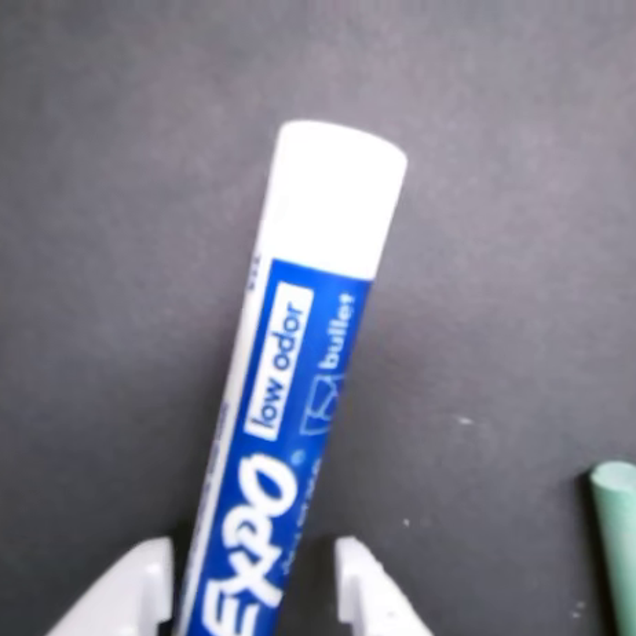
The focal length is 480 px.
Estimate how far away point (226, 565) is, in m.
0.07
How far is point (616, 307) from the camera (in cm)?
7.4
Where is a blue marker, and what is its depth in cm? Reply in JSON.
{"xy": [337, 175], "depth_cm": 5.5}
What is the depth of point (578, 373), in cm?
7.7
